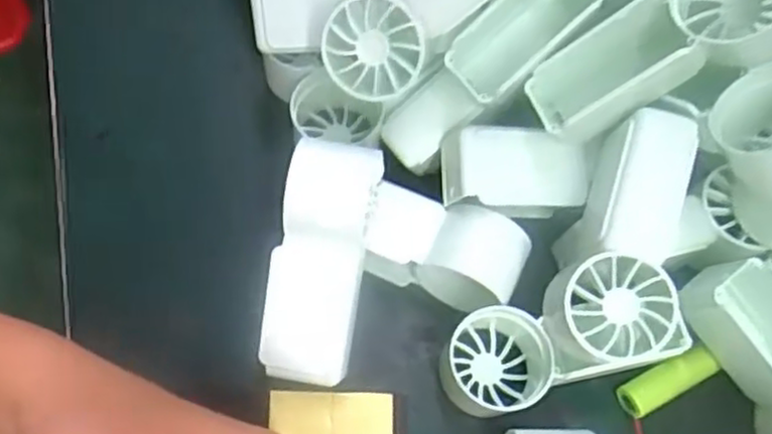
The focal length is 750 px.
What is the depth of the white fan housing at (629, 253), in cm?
27.9
